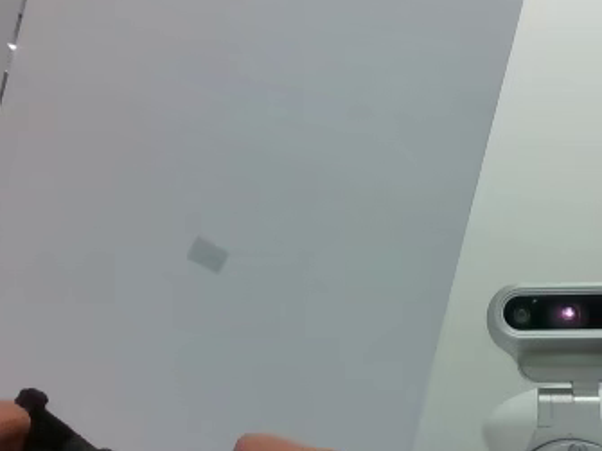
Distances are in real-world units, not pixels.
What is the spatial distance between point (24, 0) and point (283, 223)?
0.287 m

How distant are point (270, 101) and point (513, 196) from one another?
1427 mm

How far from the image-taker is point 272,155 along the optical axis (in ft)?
2.963

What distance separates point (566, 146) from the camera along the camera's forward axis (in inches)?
87.45

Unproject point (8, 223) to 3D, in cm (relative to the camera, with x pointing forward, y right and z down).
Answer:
(92.5, -24.4, -0.1)

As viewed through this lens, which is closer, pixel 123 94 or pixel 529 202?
pixel 123 94

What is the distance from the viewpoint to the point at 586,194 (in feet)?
7.289

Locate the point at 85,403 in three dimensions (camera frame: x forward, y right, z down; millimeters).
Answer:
(906, -178, 147)

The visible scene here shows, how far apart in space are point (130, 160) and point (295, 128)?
14.0 cm

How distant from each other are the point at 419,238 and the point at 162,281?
0.215 meters

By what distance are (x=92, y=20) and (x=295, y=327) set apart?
12.10 inches

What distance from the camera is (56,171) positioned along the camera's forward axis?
3.031 ft

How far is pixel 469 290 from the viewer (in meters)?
2.377

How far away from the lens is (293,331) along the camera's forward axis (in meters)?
0.890

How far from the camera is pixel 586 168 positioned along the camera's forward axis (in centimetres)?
221.8

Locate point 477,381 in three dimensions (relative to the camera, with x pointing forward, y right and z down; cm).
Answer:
(253.8, 41.2, 36.7)

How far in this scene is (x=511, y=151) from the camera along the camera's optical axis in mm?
2239

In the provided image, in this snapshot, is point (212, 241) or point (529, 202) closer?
point (212, 241)

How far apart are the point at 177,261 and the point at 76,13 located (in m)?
0.224

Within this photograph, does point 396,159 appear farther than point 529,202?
No

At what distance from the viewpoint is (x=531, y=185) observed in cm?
224.4
